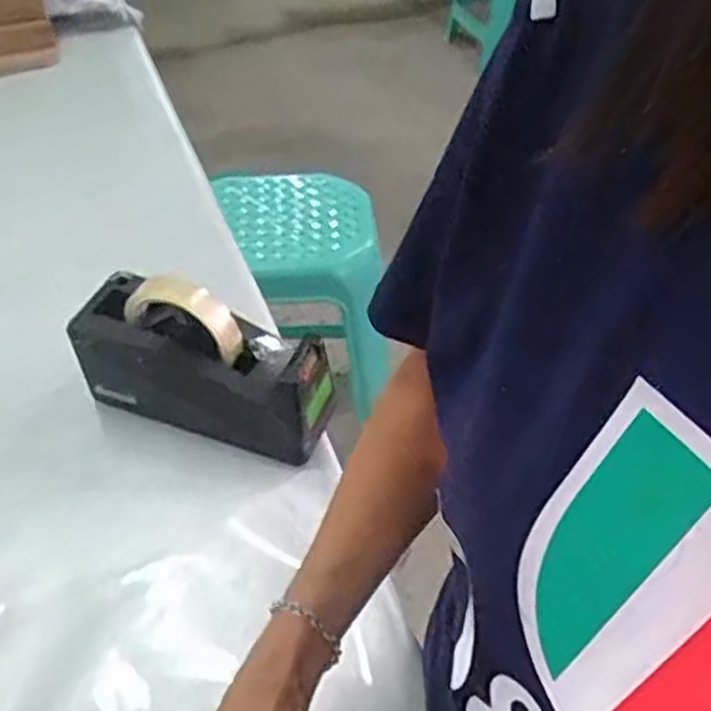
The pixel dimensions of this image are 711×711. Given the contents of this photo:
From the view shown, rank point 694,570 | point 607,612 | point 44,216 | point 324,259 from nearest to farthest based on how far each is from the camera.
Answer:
point 694,570 → point 607,612 → point 44,216 → point 324,259

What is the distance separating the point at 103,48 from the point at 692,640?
3.388ft

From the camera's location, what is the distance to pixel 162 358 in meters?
0.588

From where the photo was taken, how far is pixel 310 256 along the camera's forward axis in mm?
1140

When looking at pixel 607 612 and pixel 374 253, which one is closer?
pixel 607 612

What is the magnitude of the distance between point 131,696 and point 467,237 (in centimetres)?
38.5

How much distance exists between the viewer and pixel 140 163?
1151 mm

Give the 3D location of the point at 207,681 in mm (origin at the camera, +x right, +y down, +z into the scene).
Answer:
(-95, 209, 504)

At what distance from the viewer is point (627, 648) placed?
0.822 ft

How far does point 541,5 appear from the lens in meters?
0.247

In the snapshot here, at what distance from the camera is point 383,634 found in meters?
0.527

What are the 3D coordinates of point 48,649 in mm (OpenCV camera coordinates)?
(-201, 193, 514)

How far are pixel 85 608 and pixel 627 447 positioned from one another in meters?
0.426

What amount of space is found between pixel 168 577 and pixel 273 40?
2255 mm

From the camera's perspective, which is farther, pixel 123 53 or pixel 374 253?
pixel 374 253

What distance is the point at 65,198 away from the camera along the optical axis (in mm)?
1027

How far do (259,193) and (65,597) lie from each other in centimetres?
77.5

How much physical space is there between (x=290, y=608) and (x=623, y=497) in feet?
0.688

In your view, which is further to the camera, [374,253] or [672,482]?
[374,253]

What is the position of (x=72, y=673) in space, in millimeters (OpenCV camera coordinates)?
(-183, 205, 505)

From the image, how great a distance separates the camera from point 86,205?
1.081 metres

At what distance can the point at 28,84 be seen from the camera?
3.190 feet

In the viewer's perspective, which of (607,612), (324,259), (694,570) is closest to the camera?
(694,570)
